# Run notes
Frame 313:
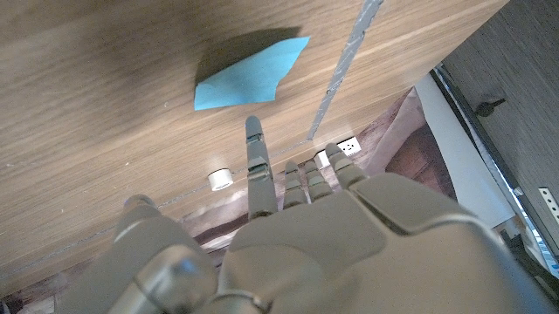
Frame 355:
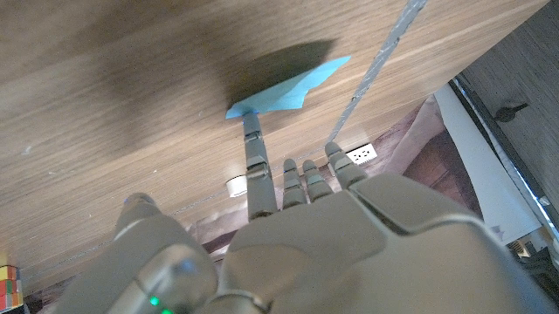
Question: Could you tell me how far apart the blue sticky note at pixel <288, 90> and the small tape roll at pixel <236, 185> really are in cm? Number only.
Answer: 22.7

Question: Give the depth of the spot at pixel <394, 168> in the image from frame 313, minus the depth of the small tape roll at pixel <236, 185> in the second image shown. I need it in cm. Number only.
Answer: 31.0

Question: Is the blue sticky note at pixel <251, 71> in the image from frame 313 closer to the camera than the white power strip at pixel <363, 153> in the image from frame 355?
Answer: yes

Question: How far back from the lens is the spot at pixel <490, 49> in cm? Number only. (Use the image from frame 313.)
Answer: 113.0

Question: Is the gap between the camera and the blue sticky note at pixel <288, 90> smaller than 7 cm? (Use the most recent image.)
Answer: no

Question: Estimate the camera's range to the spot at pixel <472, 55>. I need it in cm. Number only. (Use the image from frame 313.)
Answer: 122.1

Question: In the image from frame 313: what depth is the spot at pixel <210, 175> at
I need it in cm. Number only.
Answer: 35.2

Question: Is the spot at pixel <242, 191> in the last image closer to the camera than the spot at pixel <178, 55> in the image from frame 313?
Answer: no

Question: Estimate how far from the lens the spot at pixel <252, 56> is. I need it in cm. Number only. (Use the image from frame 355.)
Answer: 11.7

